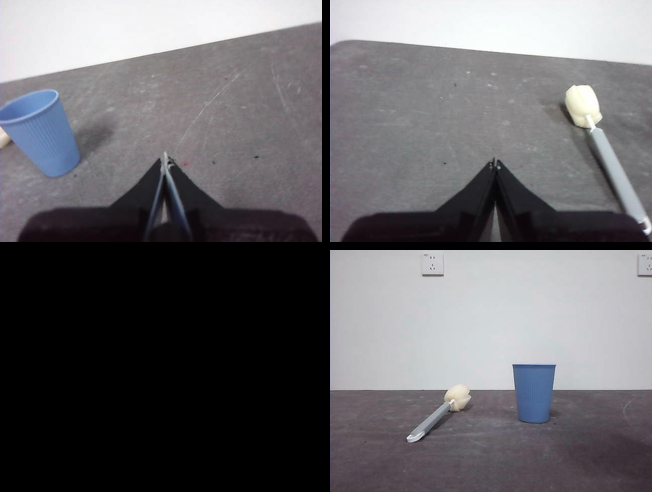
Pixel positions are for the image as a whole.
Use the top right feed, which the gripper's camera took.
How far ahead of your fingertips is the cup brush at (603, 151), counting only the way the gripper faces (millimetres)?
Roughly 174 millimetres ahead of the tips.

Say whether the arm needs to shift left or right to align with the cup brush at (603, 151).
Right, that's it.

